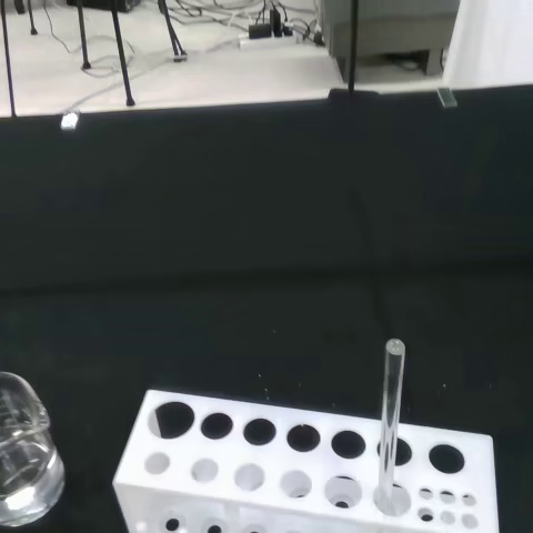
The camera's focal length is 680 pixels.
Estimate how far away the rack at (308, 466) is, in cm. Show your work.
Real span ≈ 23.0 cm
Edge pixels: (120, 461), (494, 461)
Apparent span = 494 − 120 = 374 px
Depth = focal length × real span ÷ apparent span = 680 × 23.0 ÷ 374 = 41.8 cm
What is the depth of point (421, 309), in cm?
63.0
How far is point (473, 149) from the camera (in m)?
0.82
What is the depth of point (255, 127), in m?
0.87
